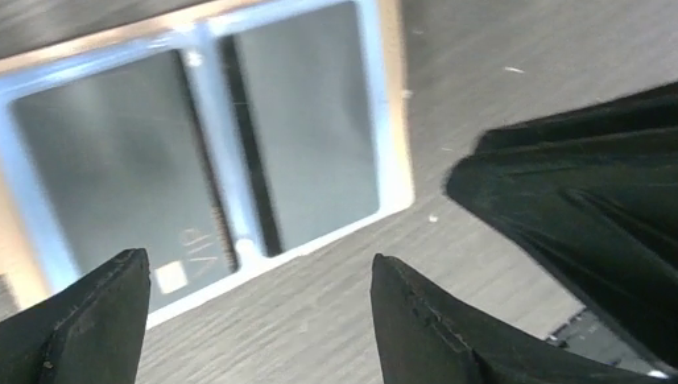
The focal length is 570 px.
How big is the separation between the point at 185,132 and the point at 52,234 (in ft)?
0.173

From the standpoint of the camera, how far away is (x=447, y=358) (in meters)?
0.091

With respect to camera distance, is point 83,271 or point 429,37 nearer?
point 83,271

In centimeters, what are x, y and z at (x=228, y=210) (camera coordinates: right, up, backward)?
(-4.0, -0.7, -20.2)

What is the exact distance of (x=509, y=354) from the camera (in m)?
0.085

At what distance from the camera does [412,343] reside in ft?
0.367

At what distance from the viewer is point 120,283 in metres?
0.118

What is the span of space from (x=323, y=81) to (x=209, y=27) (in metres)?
0.052

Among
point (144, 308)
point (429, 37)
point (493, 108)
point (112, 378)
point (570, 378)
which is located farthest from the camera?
point (493, 108)

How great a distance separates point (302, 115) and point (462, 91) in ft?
0.268

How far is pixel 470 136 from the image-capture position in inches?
10.62

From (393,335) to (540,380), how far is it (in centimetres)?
6.0

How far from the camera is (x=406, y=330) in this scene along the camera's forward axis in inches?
4.51

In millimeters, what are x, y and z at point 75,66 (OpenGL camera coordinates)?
(-76, 36, -157)

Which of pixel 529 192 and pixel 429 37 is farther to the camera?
pixel 429 37

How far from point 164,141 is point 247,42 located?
4.3 centimetres

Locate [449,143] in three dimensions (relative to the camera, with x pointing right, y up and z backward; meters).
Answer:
(0.048, 0.022, -0.264)

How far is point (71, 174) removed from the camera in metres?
0.165

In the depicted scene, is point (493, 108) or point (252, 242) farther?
point (493, 108)

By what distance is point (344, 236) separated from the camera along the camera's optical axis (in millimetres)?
249

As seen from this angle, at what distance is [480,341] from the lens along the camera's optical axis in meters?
0.090

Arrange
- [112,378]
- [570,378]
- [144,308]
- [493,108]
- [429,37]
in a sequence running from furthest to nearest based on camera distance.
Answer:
[493,108], [429,37], [144,308], [112,378], [570,378]

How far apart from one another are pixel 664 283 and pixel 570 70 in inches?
6.43
